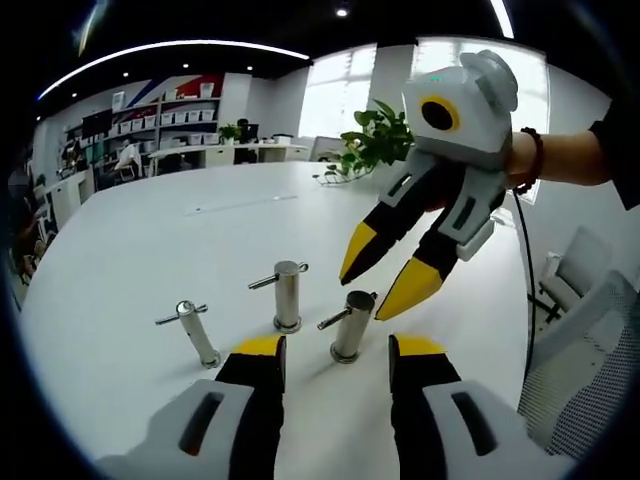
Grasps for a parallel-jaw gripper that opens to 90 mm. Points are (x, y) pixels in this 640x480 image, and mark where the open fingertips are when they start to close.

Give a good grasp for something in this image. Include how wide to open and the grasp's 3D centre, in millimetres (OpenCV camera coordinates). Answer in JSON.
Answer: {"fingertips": [[242, 308], [312, 289]], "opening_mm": 64, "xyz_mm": [-44, 45, 165]}

